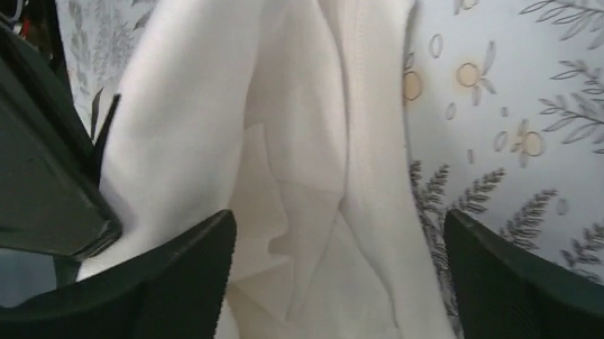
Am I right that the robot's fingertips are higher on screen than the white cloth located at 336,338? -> yes
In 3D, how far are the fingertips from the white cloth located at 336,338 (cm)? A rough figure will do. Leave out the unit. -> 8
